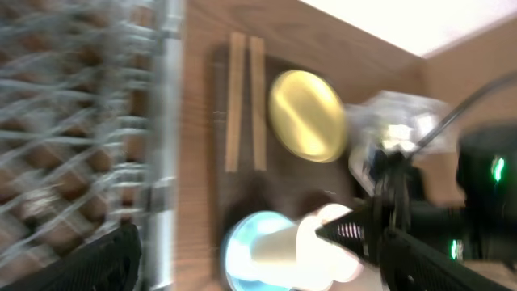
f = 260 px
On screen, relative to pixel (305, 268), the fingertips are higher.
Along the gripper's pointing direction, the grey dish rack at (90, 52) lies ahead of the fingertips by 27.1 cm.
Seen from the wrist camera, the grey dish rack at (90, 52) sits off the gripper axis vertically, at 3.5 cm up.
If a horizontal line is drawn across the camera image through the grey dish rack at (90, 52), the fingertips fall below it.
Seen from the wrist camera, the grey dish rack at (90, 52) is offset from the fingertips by 21.2 cm left.
